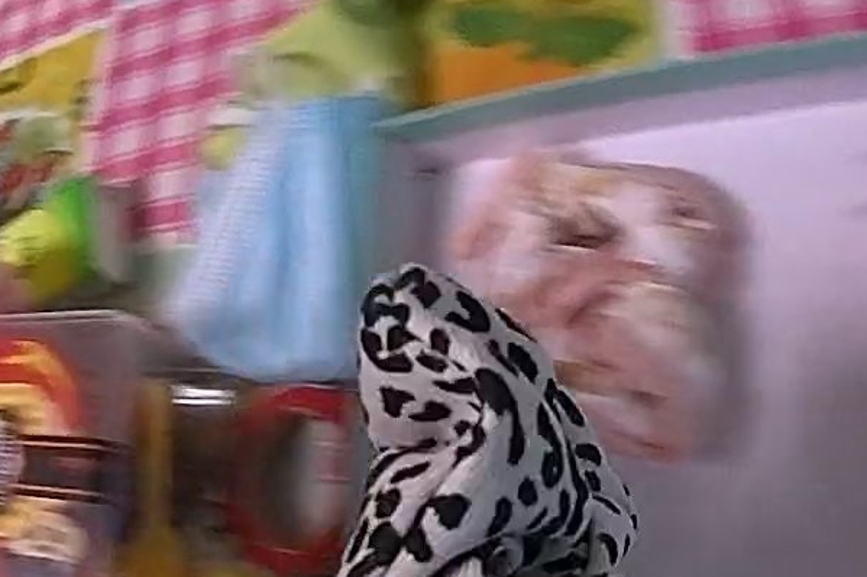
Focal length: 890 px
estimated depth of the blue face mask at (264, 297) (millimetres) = 271
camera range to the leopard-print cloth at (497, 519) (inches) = 4
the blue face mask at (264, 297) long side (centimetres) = 9
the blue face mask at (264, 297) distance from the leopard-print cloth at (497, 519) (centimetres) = 19
